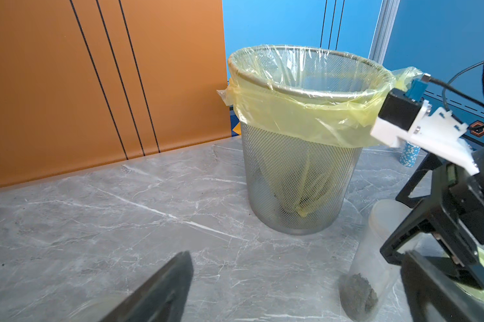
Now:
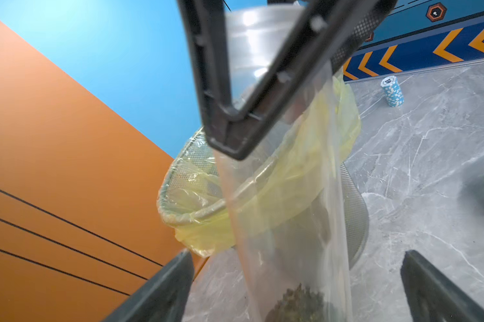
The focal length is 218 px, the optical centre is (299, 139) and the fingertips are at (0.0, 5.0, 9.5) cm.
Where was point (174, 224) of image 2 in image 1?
[246, 78]
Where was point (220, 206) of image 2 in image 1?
[297, 91]
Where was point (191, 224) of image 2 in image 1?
[262, 87]
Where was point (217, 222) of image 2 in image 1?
[283, 101]
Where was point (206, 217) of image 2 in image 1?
[280, 90]
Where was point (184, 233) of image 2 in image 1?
[244, 90]
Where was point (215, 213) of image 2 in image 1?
[289, 94]
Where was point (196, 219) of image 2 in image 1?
[272, 85]
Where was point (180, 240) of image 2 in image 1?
[233, 93]
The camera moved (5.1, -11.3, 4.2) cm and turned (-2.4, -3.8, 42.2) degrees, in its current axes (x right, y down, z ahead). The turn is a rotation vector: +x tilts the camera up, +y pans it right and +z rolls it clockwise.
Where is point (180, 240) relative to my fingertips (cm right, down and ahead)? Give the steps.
In image 1: (233, 93)
Lens distortion: small, but non-square pixels can throw off triangulation
Depth by eye: about 25.4 cm
Right of the camera: about -13.8 cm
Down from the camera: about 11.0 cm
Offset = (right, down, depth) - fingertips = (-13.8, 11.0, 25.4) - (0.0, 5.0, 9.5) = (-13.8, 6.0, 15.9) cm
Between the fingers? no
